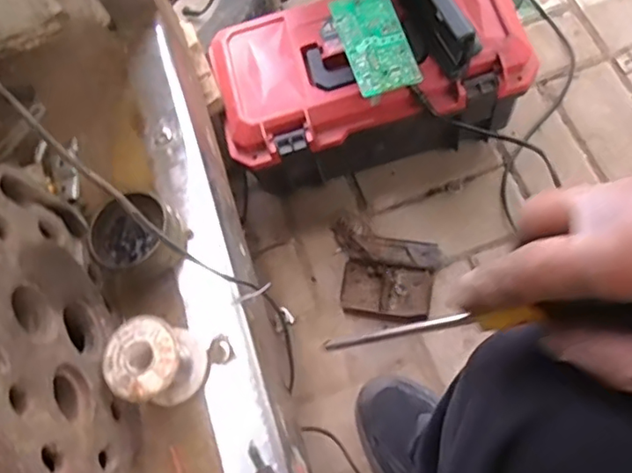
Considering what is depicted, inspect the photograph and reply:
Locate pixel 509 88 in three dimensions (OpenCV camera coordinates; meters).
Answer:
(0.213, -0.163, 0.641)

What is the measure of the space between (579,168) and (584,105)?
0.328 ft

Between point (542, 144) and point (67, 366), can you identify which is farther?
point (542, 144)

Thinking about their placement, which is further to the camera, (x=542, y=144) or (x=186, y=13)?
(x=186, y=13)

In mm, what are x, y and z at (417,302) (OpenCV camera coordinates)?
(127, 83, 727)

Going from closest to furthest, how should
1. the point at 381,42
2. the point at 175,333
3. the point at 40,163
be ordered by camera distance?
the point at 175,333 → the point at 40,163 → the point at 381,42

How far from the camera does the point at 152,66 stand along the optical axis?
53.9cm

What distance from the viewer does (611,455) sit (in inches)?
8.55

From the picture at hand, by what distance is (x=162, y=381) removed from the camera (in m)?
0.380

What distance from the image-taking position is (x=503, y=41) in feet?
2.063

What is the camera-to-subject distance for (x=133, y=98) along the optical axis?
1.715 ft

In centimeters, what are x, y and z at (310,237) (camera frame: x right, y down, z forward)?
(-0.8, 0.2, 77.6)

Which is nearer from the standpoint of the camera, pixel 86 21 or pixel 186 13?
pixel 86 21

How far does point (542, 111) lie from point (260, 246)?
0.423 m

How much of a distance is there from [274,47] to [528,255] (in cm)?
54.5

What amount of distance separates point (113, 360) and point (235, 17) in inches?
23.16

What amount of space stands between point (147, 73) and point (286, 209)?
31.1 cm

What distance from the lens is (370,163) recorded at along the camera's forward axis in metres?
0.773

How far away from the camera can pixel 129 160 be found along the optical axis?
501 mm

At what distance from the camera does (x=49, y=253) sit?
15.42 inches

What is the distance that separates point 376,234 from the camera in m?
0.762

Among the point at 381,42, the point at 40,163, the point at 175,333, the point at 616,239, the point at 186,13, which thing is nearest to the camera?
the point at 616,239

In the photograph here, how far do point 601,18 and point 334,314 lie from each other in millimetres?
553
